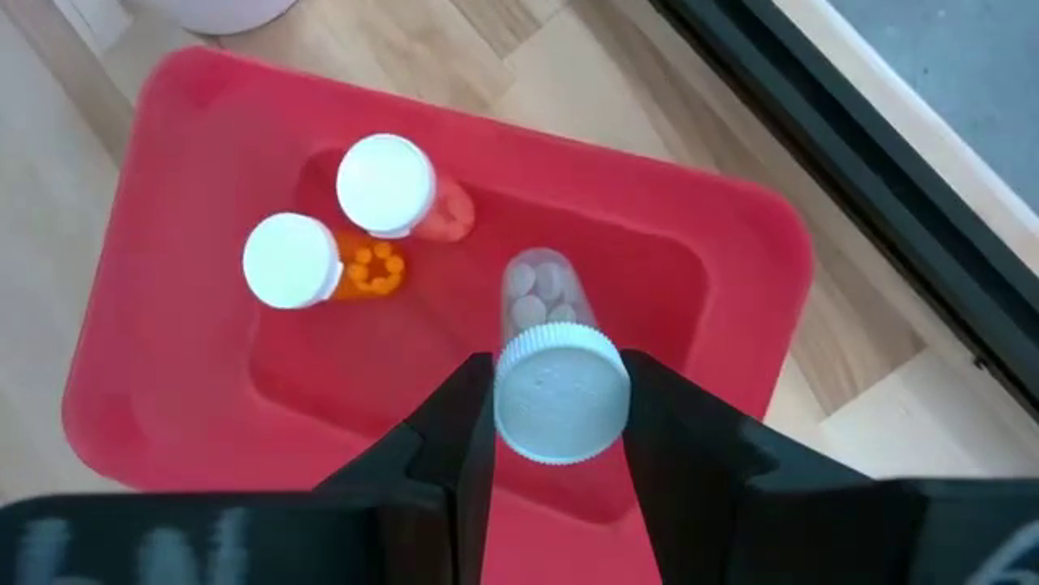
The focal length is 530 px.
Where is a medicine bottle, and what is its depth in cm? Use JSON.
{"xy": [552, 366], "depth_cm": 9.3}
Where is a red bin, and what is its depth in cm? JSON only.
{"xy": [194, 121], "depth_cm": 16.2}
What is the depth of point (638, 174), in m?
0.132
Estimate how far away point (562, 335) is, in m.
0.094
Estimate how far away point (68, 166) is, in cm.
23.4
